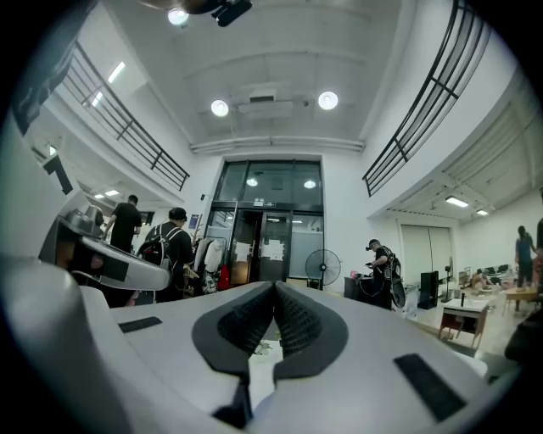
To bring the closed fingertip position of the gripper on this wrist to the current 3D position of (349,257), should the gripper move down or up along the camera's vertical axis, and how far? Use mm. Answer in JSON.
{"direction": "down", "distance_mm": 921}

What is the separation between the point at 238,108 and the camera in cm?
325.4

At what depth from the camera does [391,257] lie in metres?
1.604

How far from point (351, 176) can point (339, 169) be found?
45.0 cm

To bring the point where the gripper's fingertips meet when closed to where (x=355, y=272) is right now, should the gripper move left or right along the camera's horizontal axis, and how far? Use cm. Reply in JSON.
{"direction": "right", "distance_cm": 174.8}

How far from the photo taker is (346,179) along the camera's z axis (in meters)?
3.741

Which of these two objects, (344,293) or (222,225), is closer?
(344,293)

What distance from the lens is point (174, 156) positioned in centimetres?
360.7

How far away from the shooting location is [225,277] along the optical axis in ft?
9.988

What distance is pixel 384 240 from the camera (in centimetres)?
304.4

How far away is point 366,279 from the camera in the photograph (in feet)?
6.885

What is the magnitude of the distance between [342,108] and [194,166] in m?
5.840

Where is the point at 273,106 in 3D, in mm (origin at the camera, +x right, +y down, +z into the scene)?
(-54, -3479, 3183)

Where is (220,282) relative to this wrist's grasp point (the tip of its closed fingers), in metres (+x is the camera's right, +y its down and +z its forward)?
(-1.399, 1.540, 2.850)

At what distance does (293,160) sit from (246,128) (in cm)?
238.8

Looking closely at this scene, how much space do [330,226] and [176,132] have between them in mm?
6121

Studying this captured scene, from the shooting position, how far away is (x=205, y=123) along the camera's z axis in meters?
4.205

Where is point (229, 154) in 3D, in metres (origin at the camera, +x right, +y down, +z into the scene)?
(-1.776, -2.543, 4.530)

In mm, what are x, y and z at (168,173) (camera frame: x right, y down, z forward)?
(-3640, -1600, 3513)

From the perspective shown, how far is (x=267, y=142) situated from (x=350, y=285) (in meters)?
4.884

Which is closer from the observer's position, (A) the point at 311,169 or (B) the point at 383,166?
(B) the point at 383,166

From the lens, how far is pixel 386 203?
2.466 meters

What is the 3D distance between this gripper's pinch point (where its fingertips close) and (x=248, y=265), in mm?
3713

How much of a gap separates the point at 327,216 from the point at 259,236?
6.648 ft
